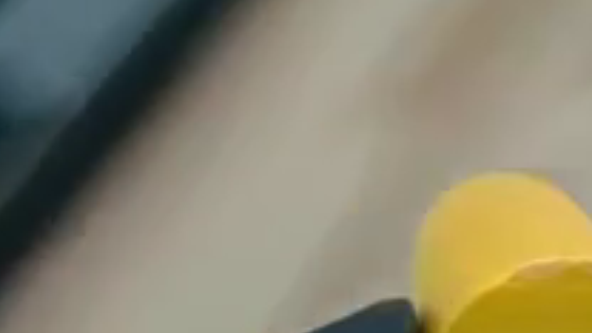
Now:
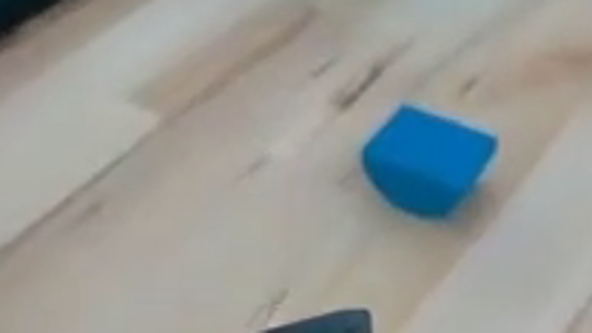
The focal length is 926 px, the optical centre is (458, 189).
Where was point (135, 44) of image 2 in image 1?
[360, 24]
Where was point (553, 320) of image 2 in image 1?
out of view
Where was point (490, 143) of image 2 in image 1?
out of view
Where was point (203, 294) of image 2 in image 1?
out of view
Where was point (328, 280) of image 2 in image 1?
out of view
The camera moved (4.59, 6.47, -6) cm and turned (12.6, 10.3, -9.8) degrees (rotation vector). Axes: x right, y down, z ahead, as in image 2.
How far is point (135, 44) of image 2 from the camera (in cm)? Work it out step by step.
In image 1: (360, 24)
Lens distortion: small
Corrected for the turn = (360, 24) rotated by (-12.6, -10.3, 9.8) degrees = (203, 198)
Shift in y = 198 - 44 = 154 px
Pixels from centre = 198 - 189 = 9 px
Depth = (focal length × move down - pixels from centre × move ahead) / shift = (926 × 6.47 - 9 × (-6)) / 154 = (5991.22 - (-54)) / 154 = 6045.22 / 154 = 39.3 cm
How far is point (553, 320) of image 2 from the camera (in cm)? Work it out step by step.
In image 1: out of view, so can't triangulate
Estimated depth ≈ 29.4 cm
